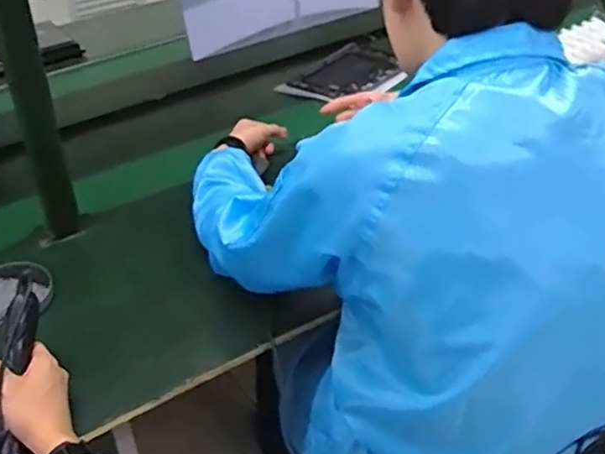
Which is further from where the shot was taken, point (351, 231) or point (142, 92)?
point (142, 92)

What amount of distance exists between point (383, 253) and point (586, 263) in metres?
0.177

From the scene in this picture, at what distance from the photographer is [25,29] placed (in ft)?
2.528

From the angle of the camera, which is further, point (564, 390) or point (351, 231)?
point (564, 390)

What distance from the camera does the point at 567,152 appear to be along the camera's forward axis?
60.4 centimetres

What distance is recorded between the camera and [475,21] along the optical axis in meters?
0.629

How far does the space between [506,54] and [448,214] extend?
0.530ft

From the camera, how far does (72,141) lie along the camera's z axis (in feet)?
4.032

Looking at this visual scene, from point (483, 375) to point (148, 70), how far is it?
3.731 ft

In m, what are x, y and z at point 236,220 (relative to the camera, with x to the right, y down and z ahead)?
(-0.085, -0.008, 0.804)

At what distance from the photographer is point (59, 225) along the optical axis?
93.4 centimetres

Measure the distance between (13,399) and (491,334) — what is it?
47.2cm

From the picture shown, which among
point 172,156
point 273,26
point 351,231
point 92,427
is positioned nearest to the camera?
point 351,231

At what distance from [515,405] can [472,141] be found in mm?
274

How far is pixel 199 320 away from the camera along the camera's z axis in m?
0.824

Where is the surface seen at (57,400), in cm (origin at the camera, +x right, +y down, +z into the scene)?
(-25.7, 18.2, 63.5)

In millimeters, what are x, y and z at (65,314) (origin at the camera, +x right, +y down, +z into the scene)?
(-313, 114, 805)

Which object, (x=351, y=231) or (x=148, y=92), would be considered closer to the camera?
(x=351, y=231)

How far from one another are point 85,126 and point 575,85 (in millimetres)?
957

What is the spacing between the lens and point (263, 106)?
1.386m

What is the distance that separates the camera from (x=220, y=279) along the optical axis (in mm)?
886

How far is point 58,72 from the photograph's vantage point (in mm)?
1518

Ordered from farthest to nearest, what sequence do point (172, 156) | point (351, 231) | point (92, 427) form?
point (172, 156) > point (92, 427) > point (351, 231)
